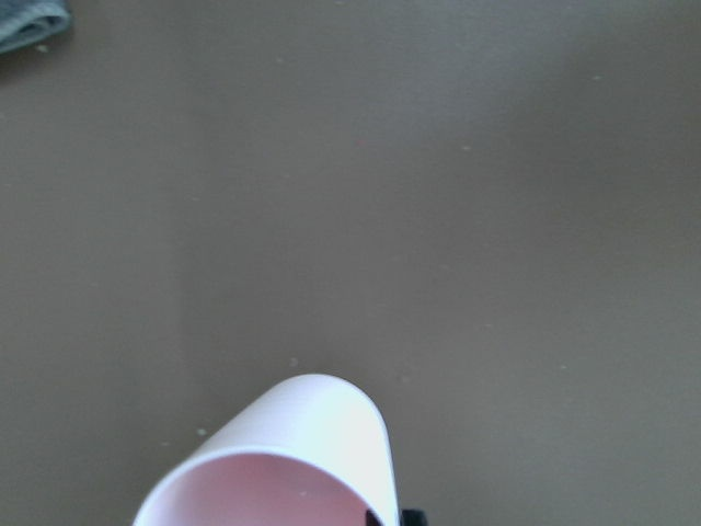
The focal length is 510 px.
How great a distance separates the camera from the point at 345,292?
221mm

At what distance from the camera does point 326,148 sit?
0.219 m

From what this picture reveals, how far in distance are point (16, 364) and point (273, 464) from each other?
13.4cm

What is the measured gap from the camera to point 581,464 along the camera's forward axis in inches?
8.41

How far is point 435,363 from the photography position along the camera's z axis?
21.8cm

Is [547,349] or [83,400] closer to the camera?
[547,349]

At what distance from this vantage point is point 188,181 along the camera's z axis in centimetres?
22.7

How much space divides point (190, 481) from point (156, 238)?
110mm

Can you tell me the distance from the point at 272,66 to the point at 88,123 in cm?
8.9

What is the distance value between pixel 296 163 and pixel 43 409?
0.167 meters

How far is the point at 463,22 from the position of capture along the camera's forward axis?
0.691ft

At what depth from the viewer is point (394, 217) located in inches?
8.56

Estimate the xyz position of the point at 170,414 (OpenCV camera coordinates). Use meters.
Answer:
(-0.083, 0.070, 0.233)

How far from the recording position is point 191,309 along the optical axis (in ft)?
0.752

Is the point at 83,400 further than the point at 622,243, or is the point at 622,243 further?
the point at 83,400

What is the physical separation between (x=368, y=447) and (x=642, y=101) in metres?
0.173

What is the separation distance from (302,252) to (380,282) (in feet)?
0.120

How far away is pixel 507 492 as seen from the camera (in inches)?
8.56

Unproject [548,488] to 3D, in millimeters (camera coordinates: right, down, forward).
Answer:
(84, 97, 216)

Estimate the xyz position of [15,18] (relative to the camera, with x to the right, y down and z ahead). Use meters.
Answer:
(-0.139, -0.100, 0.207)

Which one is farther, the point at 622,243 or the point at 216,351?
the point at 216,351
